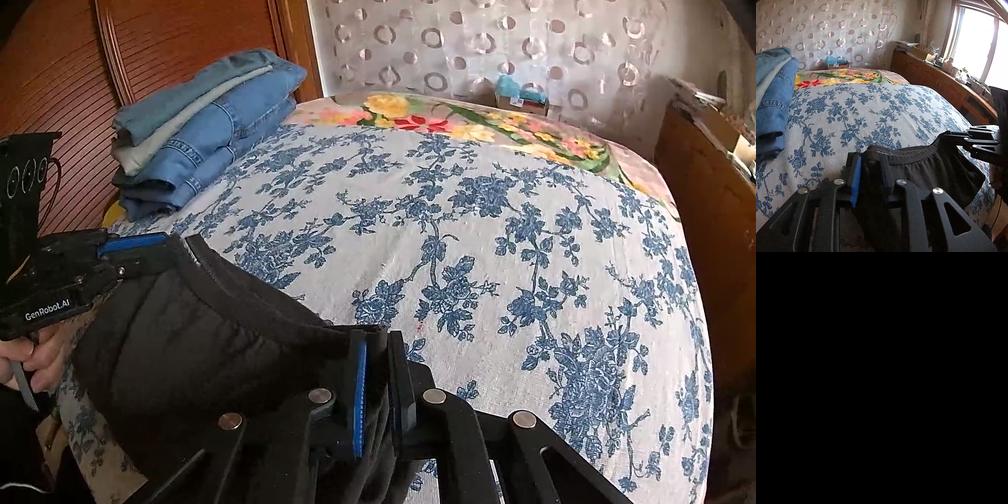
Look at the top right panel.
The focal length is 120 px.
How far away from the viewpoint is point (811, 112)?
208mm

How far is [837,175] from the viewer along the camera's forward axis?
0.448ft

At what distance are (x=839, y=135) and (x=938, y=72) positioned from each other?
1.514m

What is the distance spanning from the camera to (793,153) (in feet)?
0.449

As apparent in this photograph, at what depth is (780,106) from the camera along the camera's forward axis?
11.7 cm

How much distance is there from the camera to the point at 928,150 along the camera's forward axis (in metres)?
0.158

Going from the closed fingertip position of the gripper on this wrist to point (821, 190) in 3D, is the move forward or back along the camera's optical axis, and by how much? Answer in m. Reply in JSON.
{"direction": "back", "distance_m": 0.066}

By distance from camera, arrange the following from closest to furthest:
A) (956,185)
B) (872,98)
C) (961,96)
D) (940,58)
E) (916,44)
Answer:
(956,185) → (872,98) → (961,96) → (940,58) → (916,44)

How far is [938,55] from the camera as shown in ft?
4.888

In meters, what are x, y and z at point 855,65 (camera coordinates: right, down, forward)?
(-0.400, -0.983, 1.740)

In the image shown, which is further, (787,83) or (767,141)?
(787,83)

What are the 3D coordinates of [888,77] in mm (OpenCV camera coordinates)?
(80, -515, 1199)

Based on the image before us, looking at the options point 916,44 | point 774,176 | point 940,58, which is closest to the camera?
point 774,176

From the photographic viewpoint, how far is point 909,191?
66 mm

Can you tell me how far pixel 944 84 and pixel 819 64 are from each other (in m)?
1.757

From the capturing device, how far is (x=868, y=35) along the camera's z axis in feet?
4.832

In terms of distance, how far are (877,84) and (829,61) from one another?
1546mm

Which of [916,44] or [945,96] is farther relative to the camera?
[916,44]

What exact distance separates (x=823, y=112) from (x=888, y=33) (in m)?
2.033

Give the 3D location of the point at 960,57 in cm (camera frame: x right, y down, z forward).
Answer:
(119.9, -102.5, 130.3)

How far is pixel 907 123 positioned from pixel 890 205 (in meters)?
0.203

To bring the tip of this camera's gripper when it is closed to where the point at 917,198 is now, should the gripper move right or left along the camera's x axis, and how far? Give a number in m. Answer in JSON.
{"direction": "right", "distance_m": 0.035}

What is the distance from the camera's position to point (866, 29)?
1.396 metres

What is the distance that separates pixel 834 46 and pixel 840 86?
64.96 inches

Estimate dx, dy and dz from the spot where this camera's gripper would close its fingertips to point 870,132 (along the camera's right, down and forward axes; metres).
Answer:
(-0.007, -0.028, 0.078)

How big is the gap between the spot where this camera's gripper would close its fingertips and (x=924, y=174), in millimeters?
73

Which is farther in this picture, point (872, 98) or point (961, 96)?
point (961, 96)
